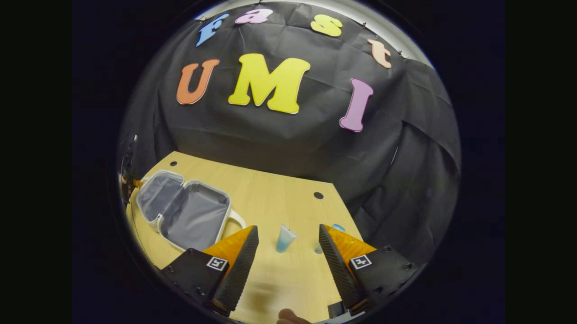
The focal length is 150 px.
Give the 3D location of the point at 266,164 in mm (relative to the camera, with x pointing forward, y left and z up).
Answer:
(780, 100, 65)

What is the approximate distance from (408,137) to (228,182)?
109.4cm

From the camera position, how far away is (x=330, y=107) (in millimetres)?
591

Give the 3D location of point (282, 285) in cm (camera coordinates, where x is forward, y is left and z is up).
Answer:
(28.9, 0.7, -33.9)

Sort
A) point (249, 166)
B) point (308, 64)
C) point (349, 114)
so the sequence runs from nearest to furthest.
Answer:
point (308, 64)
point (349, 114)
point (249, 166)

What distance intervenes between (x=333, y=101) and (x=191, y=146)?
2.590ft

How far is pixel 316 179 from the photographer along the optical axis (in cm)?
84.2

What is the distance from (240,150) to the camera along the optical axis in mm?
733

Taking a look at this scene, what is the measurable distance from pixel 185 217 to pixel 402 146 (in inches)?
46.75

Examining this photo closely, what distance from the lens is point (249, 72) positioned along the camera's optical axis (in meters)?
0.510

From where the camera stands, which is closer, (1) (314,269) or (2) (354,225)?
(1) (314,269)

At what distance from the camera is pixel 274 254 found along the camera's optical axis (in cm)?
38.6

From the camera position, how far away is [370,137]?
70.6 cm

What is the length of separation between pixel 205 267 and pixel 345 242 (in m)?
0.107

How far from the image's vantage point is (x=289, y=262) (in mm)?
369

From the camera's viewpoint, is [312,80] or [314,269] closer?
[314,269]

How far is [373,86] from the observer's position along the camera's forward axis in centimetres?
53.6

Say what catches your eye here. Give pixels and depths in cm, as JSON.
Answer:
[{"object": "light blue tube", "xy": [285, 239], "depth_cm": 35.9}, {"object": "table", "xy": [270, 193], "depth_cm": 65.8}, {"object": "open suitcase", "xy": [185, 209], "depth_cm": 39.3}]
